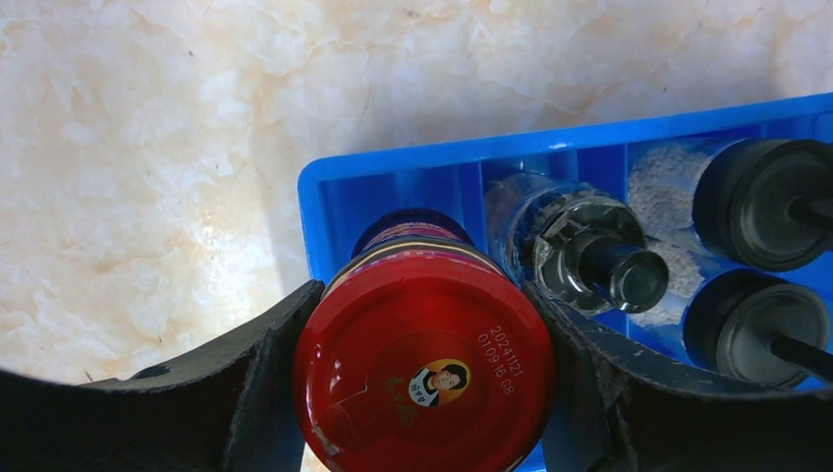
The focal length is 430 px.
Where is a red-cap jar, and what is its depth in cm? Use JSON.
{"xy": [423, 374], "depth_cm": 10.2}
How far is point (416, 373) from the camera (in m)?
0.102
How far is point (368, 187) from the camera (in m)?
0.277
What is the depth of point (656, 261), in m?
0.154
